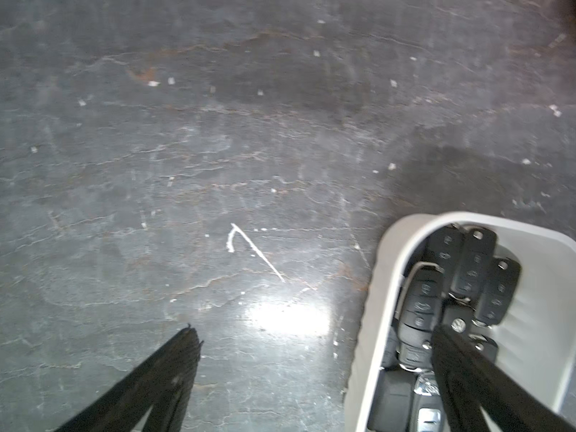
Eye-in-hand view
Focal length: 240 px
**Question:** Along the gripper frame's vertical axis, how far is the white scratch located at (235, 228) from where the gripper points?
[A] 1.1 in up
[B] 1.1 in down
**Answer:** [B]

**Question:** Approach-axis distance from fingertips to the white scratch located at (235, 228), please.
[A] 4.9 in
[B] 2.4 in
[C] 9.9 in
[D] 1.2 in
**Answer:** [A]

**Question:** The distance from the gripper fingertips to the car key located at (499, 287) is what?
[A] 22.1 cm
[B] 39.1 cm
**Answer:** [A]

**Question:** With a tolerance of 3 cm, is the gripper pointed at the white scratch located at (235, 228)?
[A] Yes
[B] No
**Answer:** [B]

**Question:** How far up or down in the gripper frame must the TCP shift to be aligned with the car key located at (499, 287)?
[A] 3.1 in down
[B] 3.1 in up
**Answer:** [A]

